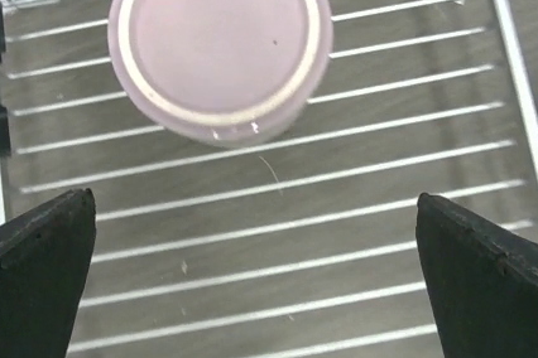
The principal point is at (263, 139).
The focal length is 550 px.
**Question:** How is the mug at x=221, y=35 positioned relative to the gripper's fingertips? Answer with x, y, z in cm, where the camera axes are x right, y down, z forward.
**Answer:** (-1.6, -6.4, 9.6)

